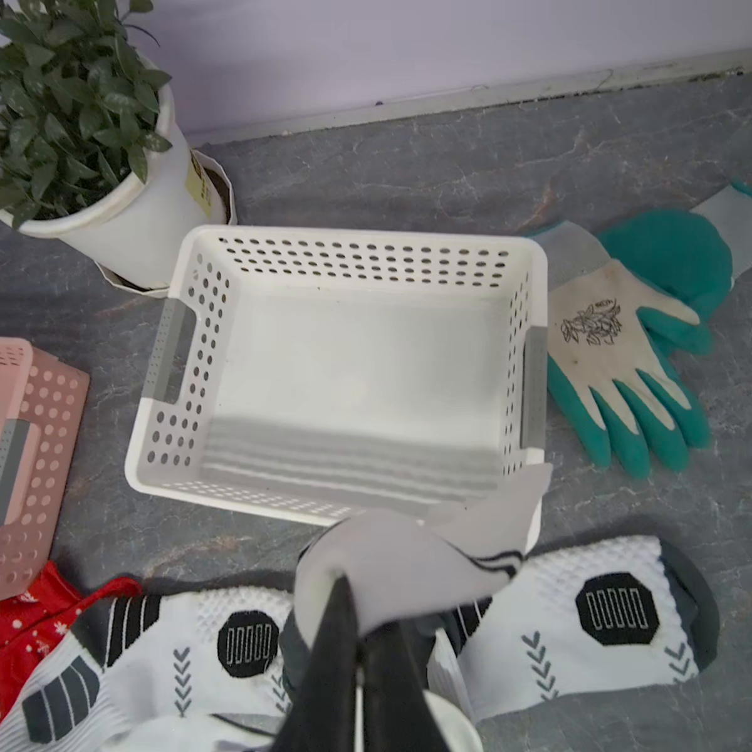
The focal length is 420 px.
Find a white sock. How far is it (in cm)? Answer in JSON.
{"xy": [595, 622], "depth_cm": 30.7}
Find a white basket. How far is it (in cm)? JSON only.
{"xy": [357, 390], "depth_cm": 37.9}
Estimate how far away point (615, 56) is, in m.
0.411
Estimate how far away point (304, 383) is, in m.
0.391
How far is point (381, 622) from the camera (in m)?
0.078
